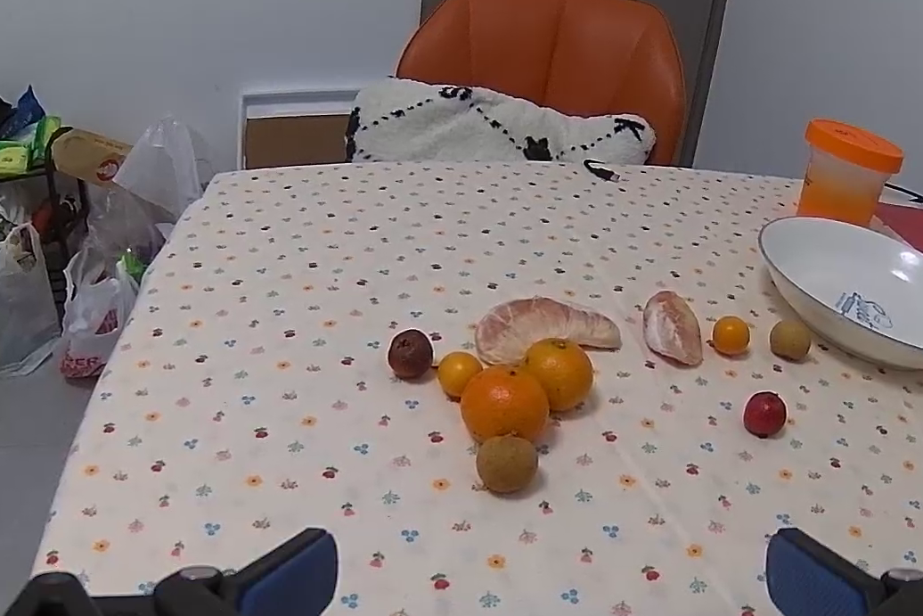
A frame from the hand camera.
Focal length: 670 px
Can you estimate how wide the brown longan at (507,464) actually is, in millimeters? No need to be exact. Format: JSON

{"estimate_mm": 27}

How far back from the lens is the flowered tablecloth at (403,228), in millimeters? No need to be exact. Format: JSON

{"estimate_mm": 493}

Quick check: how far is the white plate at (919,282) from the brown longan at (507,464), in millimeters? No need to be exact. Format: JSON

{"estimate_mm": 414}

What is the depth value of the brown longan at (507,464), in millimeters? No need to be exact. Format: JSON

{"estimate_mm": 287}

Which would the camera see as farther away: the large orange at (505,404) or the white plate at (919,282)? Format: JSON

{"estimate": "white plate"}

